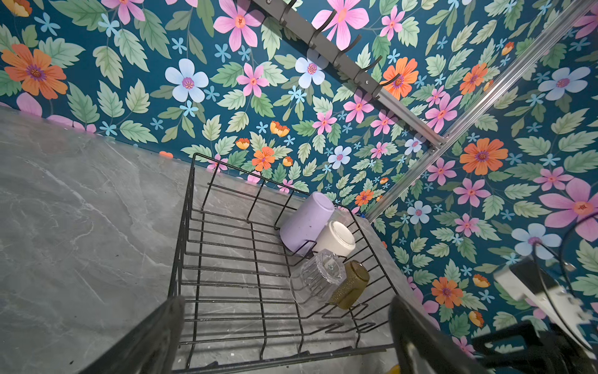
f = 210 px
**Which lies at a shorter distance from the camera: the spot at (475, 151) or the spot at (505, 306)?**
That's the spot at (505, 306).

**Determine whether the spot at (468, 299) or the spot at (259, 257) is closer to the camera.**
Pretty sure it's the spot at (259, 257).

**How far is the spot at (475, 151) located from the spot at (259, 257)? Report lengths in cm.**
Around 80.3 cm, point to point.

